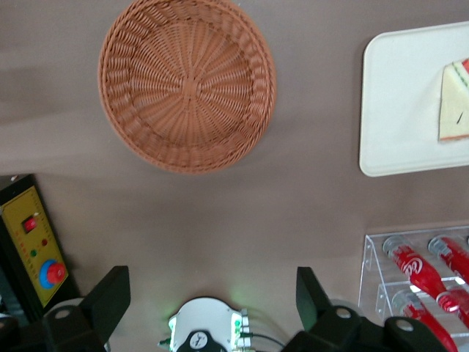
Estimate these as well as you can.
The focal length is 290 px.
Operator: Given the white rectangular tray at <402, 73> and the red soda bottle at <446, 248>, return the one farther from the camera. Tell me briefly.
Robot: The red soda bottle.
